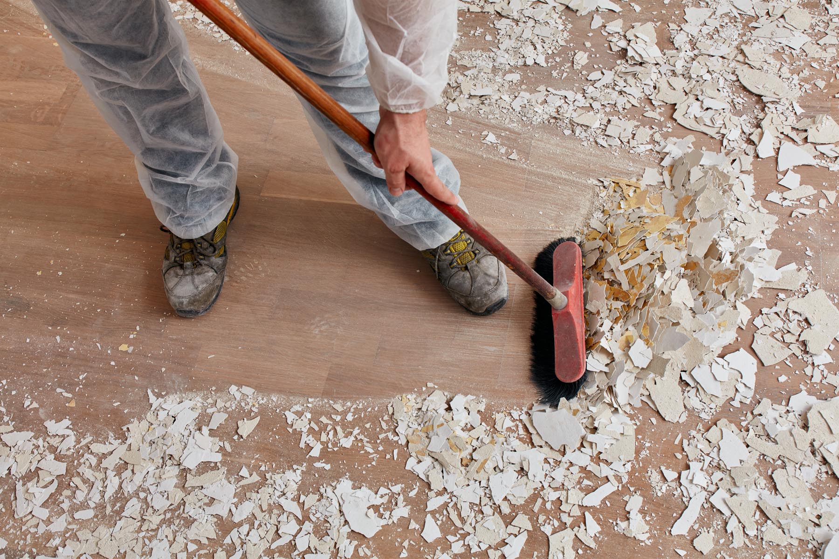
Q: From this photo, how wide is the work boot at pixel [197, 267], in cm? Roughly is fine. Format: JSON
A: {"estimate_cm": 12}
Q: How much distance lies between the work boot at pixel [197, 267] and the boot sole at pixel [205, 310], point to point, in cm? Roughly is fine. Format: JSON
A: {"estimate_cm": 8}
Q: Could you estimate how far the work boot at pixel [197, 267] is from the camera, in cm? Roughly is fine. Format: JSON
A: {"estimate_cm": 157}
